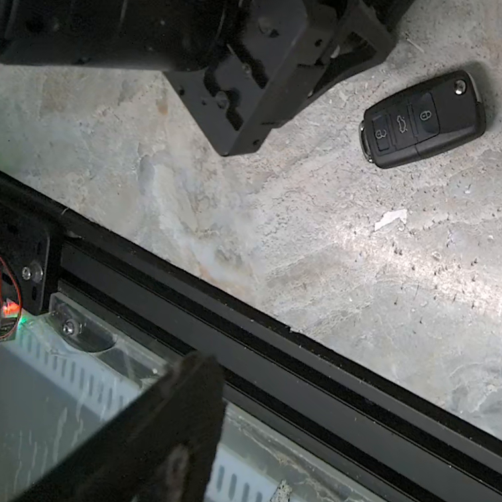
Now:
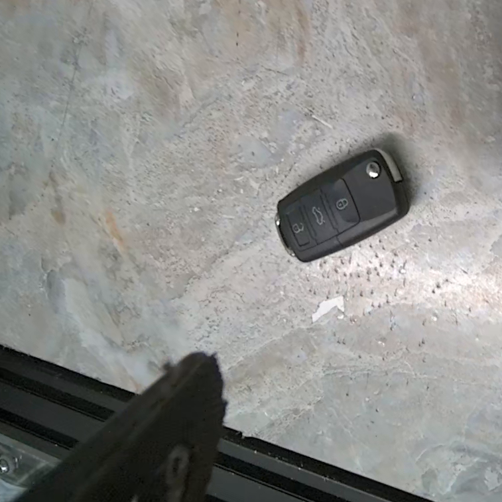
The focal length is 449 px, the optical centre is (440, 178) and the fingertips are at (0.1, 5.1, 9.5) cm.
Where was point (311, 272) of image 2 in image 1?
[381, 183]
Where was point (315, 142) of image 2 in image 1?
[406, 63]
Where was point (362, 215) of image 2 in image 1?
[442, 127]
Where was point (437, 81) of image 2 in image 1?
out of view
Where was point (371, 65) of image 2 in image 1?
out of view
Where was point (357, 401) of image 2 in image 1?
[404, 311]
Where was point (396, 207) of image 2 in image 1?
[475, 125]
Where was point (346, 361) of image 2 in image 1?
[400, 271]
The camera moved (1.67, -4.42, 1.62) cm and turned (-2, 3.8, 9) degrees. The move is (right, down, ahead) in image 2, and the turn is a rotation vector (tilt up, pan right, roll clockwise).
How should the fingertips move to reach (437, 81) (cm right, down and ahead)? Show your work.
Same point in image 1: out of view, so can't triangulate
Depth ≈ 20.2 cm
Right of the camera ≈ -0.1 cm
Down from the camera ≈ -4.1 cm
From the fingertips = (right, down, depth) - fingertips = (-0.1, -4.1, 20.2) - (0.1, 5.1, 9.5) = (-0.2, -9.2, 10.7) cm
Is that point where the fingertips would close? no
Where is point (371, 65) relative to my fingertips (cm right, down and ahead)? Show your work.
Same point in image 1: out of view, so can't triangulate
Depth ≈ 20.9 cm
Right of the camera ≈ -3.2 cm
Down from the camera ≈ -4.9 cm
From the fingertips = (right, down, depth) - fingertips = (-3.2, -4.9, 20.9) - (0.1, 5.1, 9.5) = (-3.3, -10.0, 11.4) cm
Is that point where the fingertips would close? no
